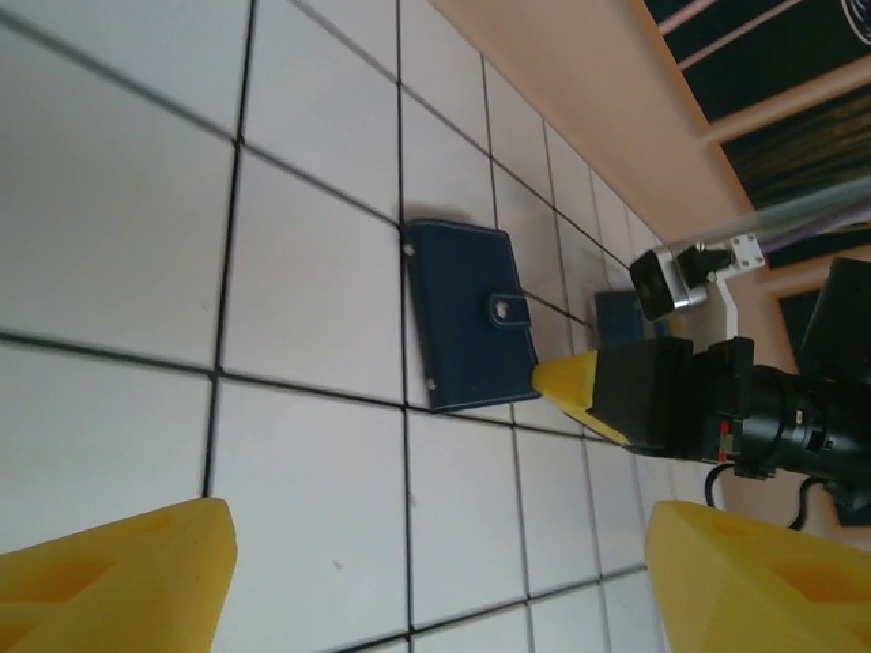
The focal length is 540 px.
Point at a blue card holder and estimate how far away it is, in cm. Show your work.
Location: (464, 285)
Edges: (452, 222), (481, 405)
Apparent size = √((481 − 452)² + (405 − 222)²) = 185 px
Actual size ≈ 10.5 cm
Depth = focal length × actual size / apparent size = 540 × 10.5 / 185 = 30.6 cm
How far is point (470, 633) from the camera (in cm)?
26.2
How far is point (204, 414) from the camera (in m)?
0.186
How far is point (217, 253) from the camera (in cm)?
20.5
